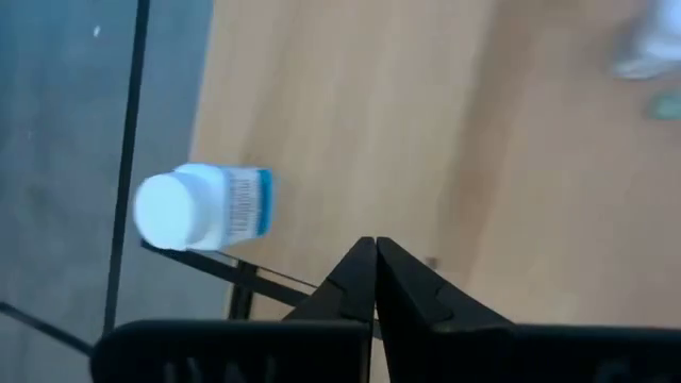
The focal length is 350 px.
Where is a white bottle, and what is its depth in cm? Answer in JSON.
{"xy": [202, 207], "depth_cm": 17.8}
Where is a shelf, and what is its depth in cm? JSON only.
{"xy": [351, 117], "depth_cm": 22.8}
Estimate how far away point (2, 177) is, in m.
1.970
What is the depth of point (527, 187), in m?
0.329
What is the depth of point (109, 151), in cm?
168.5
